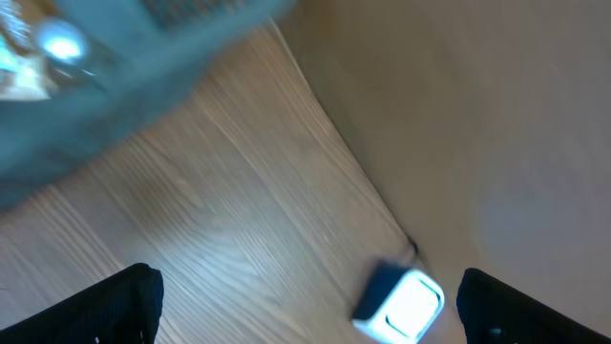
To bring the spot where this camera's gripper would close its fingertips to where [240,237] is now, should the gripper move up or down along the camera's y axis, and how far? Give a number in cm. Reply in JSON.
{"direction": "down", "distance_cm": 6.0}

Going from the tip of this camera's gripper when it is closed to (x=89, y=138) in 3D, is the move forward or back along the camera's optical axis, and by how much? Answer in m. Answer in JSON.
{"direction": "forward", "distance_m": 0.163}

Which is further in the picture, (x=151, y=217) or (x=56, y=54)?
(x=151, y=217)

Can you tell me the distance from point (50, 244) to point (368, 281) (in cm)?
45.4

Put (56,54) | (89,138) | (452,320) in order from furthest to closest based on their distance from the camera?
1. (452,320)
2. (89,138)
3. (56,54)

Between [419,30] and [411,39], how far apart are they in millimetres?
15

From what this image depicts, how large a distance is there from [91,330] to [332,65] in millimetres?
483

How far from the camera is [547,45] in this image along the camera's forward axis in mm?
276

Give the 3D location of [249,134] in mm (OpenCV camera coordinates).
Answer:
(-88, -59, 479)

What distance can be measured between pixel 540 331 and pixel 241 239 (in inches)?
16.46

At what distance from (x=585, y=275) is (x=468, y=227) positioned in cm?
14.0

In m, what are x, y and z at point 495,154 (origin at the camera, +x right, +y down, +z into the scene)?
(0.227, -0.022, 0.369)

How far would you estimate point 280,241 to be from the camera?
0.48m

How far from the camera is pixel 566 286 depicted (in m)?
0.40

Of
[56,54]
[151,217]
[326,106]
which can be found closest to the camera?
[56,54]

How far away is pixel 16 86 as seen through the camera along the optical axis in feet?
1.05

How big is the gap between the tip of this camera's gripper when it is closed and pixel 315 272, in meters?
0.42

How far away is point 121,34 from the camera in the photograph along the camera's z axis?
39.5 centimetres

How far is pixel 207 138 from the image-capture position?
450mm

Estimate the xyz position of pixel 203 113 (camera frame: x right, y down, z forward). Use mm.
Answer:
(-150, -87, 453)

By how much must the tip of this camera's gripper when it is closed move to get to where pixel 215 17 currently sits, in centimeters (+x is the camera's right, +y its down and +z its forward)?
(-5.3, -12.6, 8.8)

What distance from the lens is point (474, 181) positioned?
1.355 ft

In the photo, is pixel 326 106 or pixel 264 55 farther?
pixel 326 106

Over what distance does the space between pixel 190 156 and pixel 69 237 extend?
0.17 m

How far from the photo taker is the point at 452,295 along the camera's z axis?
595mm

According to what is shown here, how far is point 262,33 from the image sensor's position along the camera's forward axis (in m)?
0.51
